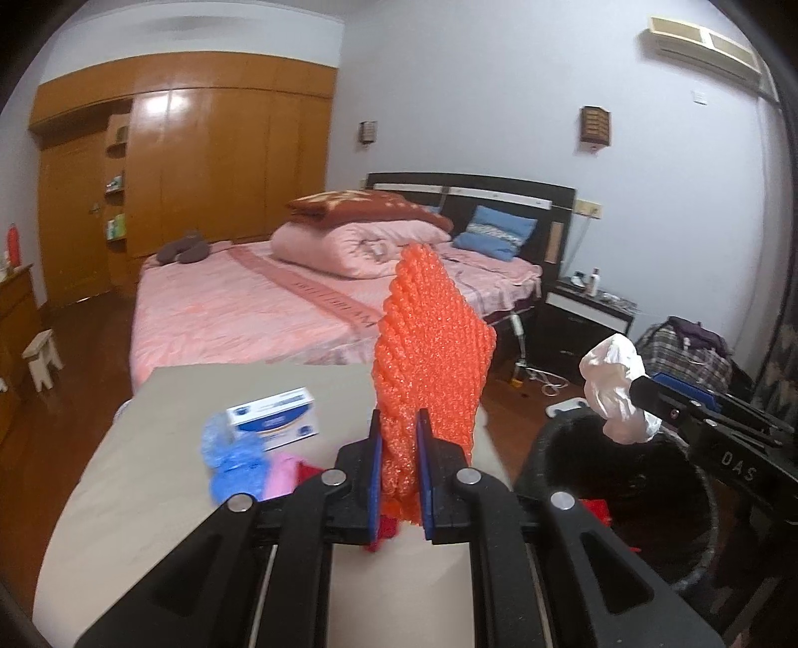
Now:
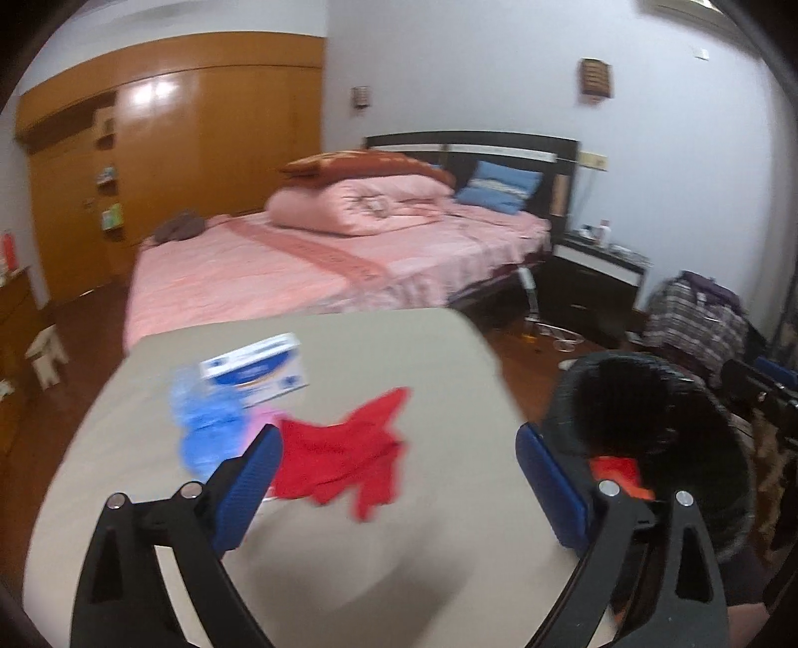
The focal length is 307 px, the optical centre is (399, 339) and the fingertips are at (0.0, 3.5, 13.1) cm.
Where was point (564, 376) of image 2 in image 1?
[544, 429]
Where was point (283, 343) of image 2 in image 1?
[299, 397]
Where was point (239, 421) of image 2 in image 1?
[264, 465]
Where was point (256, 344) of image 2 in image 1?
[276, 397]
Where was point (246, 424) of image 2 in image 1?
[269, 468]
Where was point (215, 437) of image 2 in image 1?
[243, 478]
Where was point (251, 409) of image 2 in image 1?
[269, 454]
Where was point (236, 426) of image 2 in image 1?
[261, 469]
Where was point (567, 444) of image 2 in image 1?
[543, 493]
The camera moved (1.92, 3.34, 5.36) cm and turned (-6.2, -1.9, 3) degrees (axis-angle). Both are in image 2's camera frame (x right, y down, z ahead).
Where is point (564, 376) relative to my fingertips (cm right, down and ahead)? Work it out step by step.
Same point in image 1: (544, 429)
Lens distortion: too large to triangulate
Estimated depth ≈ 31.4 cm
Right of the camera ≈ 18.9 cm
Down from the camera ≈ 4.3 cm
From the fingertips = (right, down, depth) - fingertips = (18.9, 4.3, 31.4) - (0.0, 3.5, 13.1) = (18.9, 0.8, 18.3) cm
If I closed now, would that point be between the fingertips? no
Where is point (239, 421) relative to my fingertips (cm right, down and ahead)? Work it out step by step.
Same point in image 1: (264, 465)
Lens distortion: significant, but it mostly cancels in the depth
Corrected for the turn = (264, 465) rotated by (6.2, 1.9, -3) degrees = (286, 433)
Shift in x = 286 - 239 = 47 px
Pixels from centre = 286 - 399 = -113 px
Depth = (focal length × move right - pixels from centre × move ahead) / shift = (307 × 1.92 - (-113) × 5.36) / 47 = (589.44 - (-605.68)) / 47 = 1195.12 / 47 = 25.4 cm
Right of the camera ≈ -15.1 cm
Down from the camera ≈ 7.8 cm
From the fingertips = (right, down, depth) - fingertips = (-15.1, 7.8, 25.4) - (0.0, 3.5, 13.1) = (-15.1, 4.3, 12.3) cm
If I closed now, would that point be between the fingertips? no
